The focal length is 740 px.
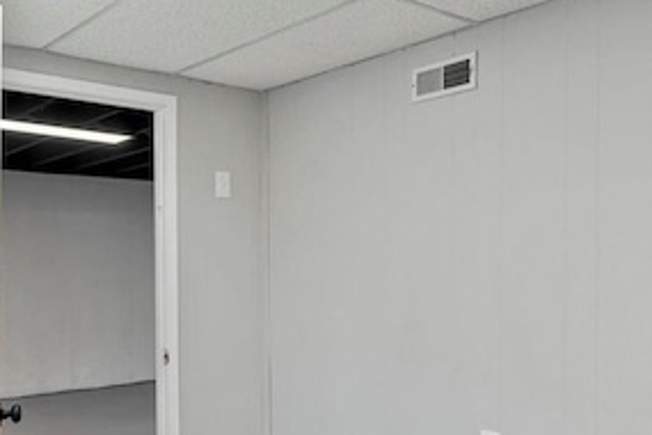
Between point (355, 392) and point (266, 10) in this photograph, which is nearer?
point (266, 10)

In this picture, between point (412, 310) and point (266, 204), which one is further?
point (266, 204)

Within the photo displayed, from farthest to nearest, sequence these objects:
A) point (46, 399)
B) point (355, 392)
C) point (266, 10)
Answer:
point (46, 399) > point (355, 392) > point (266, 10)

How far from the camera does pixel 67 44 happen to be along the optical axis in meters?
3.44

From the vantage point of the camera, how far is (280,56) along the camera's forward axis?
12.2 ft

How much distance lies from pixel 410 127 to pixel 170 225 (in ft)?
4.52

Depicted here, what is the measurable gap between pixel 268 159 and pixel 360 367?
1.37 m

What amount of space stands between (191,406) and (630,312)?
228 cm

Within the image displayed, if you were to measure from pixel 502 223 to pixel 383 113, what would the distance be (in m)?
0.88

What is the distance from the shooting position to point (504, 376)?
10.3 feet

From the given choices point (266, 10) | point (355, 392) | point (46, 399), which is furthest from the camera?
point (46, 399)

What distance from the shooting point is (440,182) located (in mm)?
3453

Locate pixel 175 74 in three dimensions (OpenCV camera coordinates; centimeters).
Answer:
(-83, -77, 400)

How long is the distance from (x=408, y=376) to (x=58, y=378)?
18.8ft

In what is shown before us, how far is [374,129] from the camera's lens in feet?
12.3

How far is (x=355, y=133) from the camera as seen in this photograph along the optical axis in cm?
385

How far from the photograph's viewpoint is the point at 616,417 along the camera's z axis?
278 cm

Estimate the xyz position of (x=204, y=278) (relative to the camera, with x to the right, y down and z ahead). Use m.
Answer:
(-0.69, 0.35, 4.07)

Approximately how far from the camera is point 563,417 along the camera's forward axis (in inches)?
116

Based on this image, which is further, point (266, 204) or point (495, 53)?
point (266, 204)

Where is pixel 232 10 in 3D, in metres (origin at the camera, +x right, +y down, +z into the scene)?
(-0.39, -0.83, 3.03)

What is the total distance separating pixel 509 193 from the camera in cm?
319

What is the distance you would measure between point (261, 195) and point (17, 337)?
15.3ft
